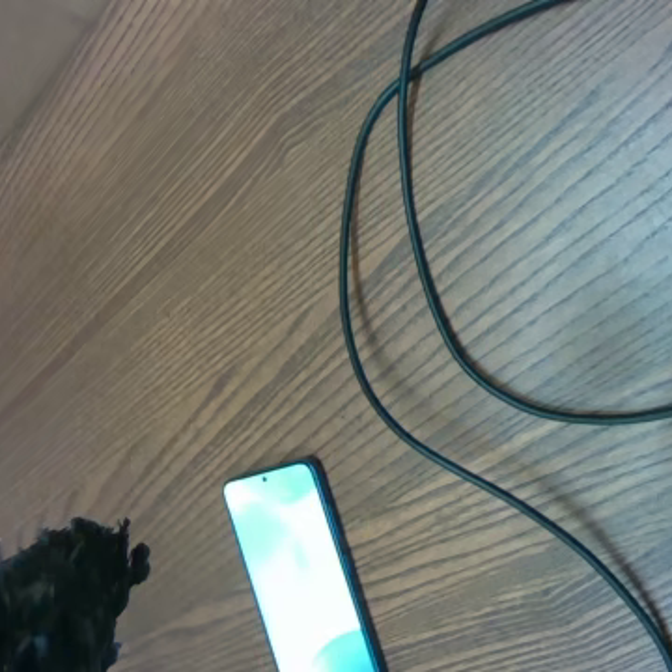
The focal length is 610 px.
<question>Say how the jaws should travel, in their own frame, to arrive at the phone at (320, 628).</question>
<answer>left: 2.5 inches, down: 9.2 inches, forward: 7.1 inches</answer>
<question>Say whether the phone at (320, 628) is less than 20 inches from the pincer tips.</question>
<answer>yes</answer>
